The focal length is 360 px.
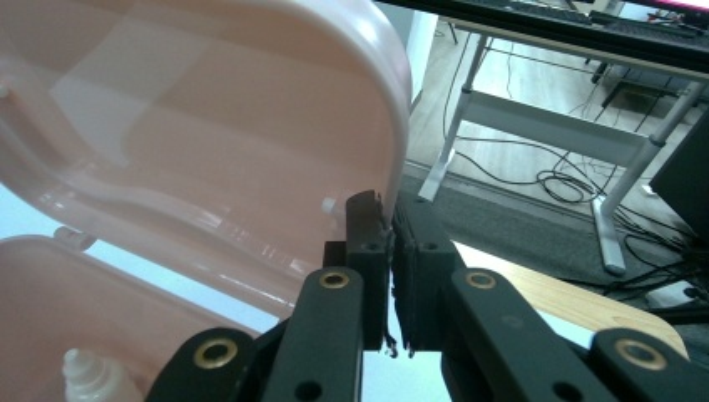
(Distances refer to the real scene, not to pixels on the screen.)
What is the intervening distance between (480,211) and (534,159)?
0.627 m

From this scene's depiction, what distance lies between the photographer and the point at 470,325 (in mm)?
61

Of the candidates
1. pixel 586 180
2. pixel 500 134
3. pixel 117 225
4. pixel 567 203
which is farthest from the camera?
pixel 500 134

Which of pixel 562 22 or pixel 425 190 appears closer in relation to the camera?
pixel 562 22

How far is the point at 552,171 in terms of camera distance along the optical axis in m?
1.835

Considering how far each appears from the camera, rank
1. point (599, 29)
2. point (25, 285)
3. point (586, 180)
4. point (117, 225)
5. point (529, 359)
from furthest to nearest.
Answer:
1. point (586, 180)
2. point (599, 29)
3. point (25, 285)
4. point (117, 225)
5. point (529, 359)

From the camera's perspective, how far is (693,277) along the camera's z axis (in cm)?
134.1

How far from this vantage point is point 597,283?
50.88 inches

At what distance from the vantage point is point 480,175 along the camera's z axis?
173.5 centimetres

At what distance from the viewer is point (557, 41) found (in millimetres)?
950

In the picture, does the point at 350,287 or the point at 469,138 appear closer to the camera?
the point at 350,287

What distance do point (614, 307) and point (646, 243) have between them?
4.687 feet

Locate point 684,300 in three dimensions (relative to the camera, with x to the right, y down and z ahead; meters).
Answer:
(1.172, 0.355, 1.280)

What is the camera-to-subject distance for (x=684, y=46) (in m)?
0.878

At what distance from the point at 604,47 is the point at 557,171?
101.8cm

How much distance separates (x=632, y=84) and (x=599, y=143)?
44.04 inches

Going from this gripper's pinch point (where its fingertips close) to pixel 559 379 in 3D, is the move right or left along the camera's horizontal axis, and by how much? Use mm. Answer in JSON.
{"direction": "right", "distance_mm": 18}

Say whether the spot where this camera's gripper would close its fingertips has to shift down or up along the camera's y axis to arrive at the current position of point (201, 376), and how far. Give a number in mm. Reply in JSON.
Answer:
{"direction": "down", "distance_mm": 18}

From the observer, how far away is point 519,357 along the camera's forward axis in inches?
2.02

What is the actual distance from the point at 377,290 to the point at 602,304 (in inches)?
17.97

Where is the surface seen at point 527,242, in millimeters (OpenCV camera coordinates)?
(680, 163, 1418)

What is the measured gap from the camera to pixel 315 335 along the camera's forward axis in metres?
0.057

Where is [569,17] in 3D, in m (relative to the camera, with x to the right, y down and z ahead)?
(0.570, -0.483, 0.952)

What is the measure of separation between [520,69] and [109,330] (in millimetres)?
3076

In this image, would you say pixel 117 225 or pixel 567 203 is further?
pixel 567 203

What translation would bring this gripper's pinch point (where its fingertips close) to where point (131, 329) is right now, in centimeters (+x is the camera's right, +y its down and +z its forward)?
(-15.9, 8.0, 13.2)

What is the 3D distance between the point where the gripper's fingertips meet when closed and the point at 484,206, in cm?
153.5
